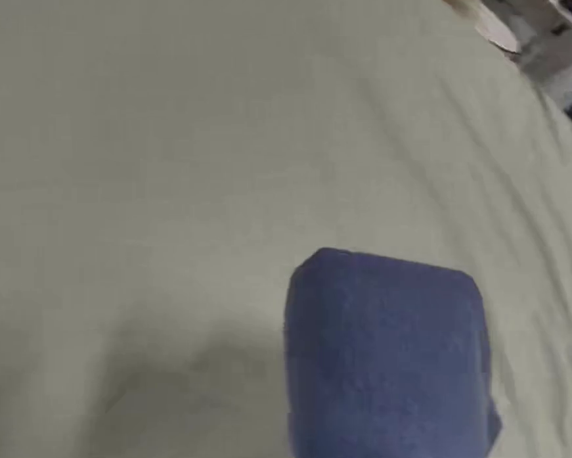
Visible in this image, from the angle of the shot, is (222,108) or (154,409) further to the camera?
(222,108)

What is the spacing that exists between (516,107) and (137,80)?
59.8 centimetres

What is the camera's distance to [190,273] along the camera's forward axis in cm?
20.9

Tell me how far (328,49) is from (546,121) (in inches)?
20.95

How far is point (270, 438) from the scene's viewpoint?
174 millimetres

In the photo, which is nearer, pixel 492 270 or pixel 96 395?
pixel 96 395

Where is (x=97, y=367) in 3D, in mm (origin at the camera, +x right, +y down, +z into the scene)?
(-96, 59, 165)

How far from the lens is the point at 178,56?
0.982ft

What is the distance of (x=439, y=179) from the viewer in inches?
13.53

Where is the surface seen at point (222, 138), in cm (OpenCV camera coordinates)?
(-4.7, -6.5, 26.9)

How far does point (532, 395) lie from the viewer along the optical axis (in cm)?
25.6

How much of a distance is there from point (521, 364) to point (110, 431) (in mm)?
320

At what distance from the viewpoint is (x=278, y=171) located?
0.892ft

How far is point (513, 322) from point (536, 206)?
0.678 feet

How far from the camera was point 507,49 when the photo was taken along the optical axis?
135.4cm

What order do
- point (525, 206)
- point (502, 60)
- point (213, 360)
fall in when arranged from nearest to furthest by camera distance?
point (213, 360), point (525, 206), point (502, 60)

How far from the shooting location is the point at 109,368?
167 mm

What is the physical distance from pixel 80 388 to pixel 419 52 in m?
0.55

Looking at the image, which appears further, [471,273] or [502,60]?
[502,60]

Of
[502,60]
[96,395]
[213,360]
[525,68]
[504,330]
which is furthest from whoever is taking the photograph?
[525,68]

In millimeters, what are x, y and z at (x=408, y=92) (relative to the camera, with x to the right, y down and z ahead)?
(128, -164, 407)

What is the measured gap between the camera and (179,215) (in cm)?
22.6
